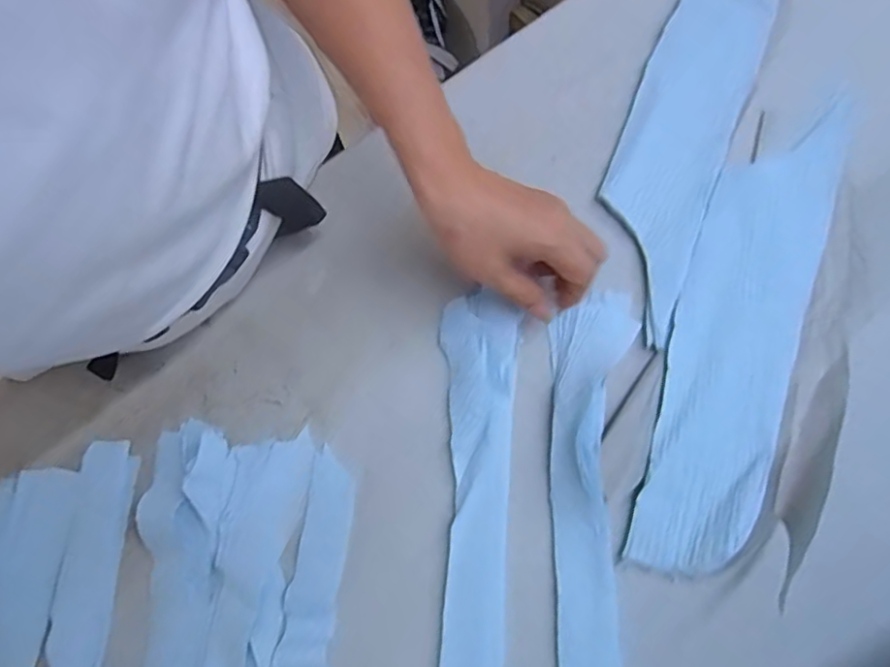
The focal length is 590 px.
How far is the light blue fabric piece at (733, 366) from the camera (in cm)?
43.7
